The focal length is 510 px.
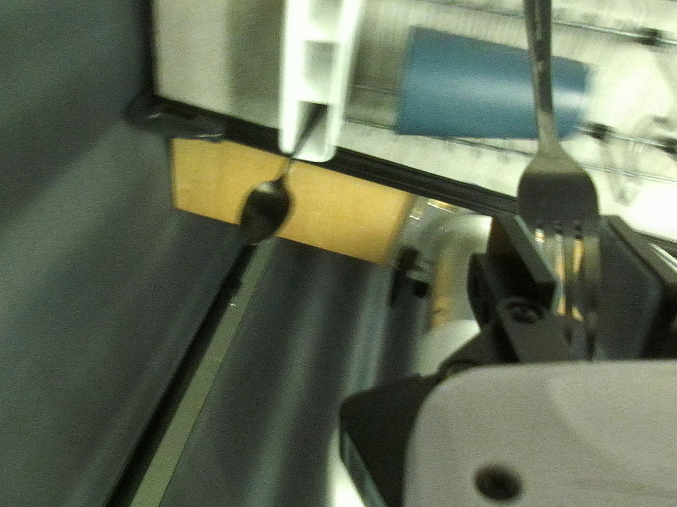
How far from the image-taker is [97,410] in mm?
516

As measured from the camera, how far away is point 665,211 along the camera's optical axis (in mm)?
477

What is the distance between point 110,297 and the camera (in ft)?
1.66

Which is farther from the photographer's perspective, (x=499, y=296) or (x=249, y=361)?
(x=249, y=361)

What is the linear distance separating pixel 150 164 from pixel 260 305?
268 millimetres

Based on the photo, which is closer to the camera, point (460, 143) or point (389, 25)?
point (389, 25)

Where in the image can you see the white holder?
(316, 57)

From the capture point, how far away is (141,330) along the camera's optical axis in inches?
22.53

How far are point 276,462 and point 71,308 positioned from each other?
1.051 ft

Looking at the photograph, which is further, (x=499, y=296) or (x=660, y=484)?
(x=499, y=296)

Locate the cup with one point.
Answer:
[469, 88]

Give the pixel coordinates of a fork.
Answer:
(543, 93)

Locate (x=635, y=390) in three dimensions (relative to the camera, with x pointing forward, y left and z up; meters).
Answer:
(0.075, -0.045, -0.021)

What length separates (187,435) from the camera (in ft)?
2.08

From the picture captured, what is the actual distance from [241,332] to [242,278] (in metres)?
0.08

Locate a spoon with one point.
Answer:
(267, 208)

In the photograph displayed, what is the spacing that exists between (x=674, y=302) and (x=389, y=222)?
1.539 feet

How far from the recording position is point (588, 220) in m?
0.15

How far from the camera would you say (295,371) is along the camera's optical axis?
26.91 inches

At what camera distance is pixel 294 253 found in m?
0.68

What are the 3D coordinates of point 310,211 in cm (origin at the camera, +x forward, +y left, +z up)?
(60.5, 3.3, 5.1)
